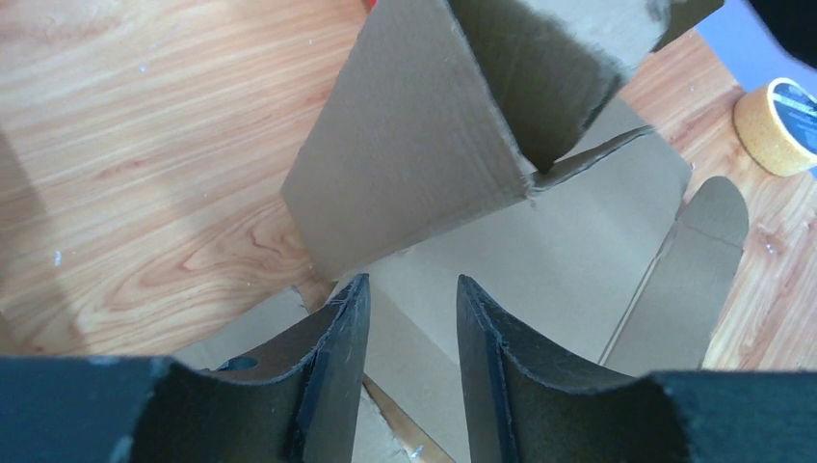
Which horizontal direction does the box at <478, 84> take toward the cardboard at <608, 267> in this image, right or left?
right

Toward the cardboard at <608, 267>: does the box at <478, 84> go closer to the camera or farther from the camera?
farther

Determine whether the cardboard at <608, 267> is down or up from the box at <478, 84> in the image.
down

